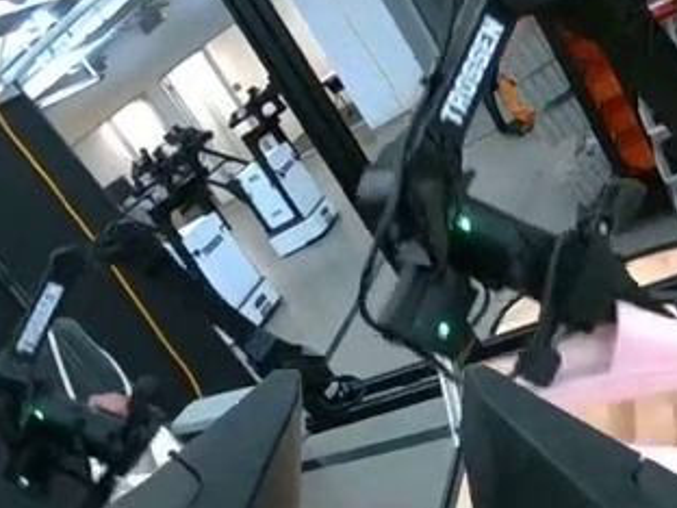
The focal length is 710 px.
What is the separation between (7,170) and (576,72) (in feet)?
7.24

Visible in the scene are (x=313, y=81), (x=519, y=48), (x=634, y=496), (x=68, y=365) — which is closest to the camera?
(x=634, y=496)

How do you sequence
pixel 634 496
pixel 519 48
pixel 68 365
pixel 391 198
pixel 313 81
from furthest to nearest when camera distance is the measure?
pixel 519 48 → pixel 68 365 → pixel 313 81 → pixel 391 198 → pixel 634 496

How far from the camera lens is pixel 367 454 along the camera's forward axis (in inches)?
106.99

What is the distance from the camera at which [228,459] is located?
0.237ft

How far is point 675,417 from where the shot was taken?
664 millimetres

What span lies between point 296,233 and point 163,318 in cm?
276.5

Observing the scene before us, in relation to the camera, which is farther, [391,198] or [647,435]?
[647,435]

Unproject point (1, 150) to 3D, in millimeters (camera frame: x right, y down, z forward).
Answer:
(-1237, -376, 2515)

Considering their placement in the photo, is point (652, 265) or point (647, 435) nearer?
point (647, 435)

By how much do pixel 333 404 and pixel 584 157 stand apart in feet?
8.39

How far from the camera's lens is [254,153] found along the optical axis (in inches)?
207.70

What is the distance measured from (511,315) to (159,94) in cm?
450.4

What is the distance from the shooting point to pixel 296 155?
5.38 m

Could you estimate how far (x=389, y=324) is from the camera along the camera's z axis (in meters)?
0.56

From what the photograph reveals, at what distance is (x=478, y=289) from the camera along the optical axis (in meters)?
0.59

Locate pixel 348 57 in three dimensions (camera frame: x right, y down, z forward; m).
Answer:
(0.069, -1.567, 5.661)

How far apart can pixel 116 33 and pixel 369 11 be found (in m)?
1.94

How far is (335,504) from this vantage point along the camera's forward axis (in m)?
2.51

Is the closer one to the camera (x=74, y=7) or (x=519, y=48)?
(x=519, y=48)

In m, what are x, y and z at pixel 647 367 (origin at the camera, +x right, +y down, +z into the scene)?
(0.250, 0.093, 0.573)

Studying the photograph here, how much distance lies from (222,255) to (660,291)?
3809 mm

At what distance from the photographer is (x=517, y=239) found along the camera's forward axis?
564 millimetres
